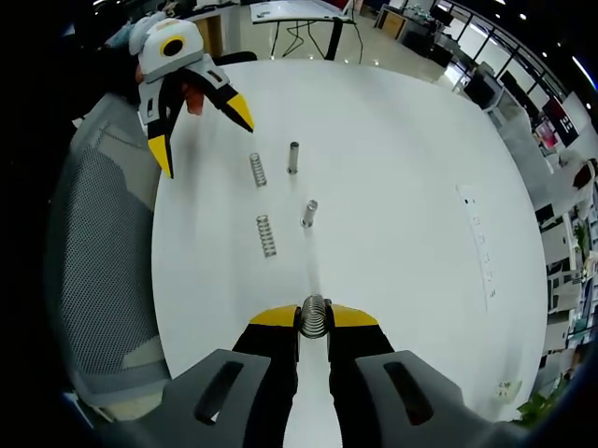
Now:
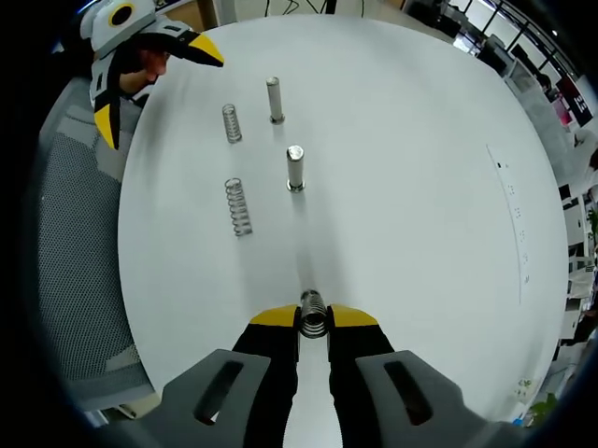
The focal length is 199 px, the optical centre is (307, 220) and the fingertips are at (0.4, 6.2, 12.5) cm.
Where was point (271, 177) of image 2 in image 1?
[289, 216]
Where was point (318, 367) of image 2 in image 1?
[318, 367]
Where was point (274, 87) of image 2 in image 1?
[295, 148]
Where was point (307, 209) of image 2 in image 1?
[315, 240]
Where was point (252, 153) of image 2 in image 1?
[275, 196]
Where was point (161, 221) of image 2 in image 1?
[199, 242]
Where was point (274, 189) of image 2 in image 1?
[291, 225]
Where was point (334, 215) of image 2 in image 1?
[333, 245]
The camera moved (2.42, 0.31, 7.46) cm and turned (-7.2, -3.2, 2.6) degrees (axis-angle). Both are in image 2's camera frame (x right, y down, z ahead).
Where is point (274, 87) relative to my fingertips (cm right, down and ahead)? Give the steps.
Same point in image 1: (295, 148)
Lens distortion: too large to triangulate
Depth by eye ~ 14.6 cm
Right of the camera ~ -2.9 cm
Down from the camera ~ -11.9 cm
From the fingertips = (right, down, depth) - fingertips = (-2.9, -11.9, 14.6) - (0.4, 6.2, 12.5) = (-3.3, -18.1, 2.1) cm
Is that point where the fingertips would close? no
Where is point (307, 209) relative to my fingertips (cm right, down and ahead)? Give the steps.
Same point in image 1: (315, 240)
Lens distortion: small
Corrected for the turn = (315, 240) rotated by (7.2, 3.2, -2.6) degrees = (326, 214)
Parallax in x = 326 - 307 = 19 px
Pixels from centre = 326 - 307 = 19 px
Depth = (focal length * move right - pixels from centre * move ahead) / parallax = (199 * 2.42 - 19 * 7.46) / 19 = (481.58 - 141.74) / 19 = 339.84 / 19 = 17.9 cm
Right of the camera = (x - centre x) * depth / focal length = (307 - 307) * 17.9 / 199 = 0.0 cm
Down from the camera = (y - centre y) * depth / focal length = (209 - 220) * 17.9 / 199 = -1.0 cm
From the fingertips = (right, down, depth) - fingertips = (0.0, -1.0, 17.9) - (0.4, 6.2, 12.5) = (-0.4, -7.2, 5.4) cm
Is that point where the fingertips would close? no
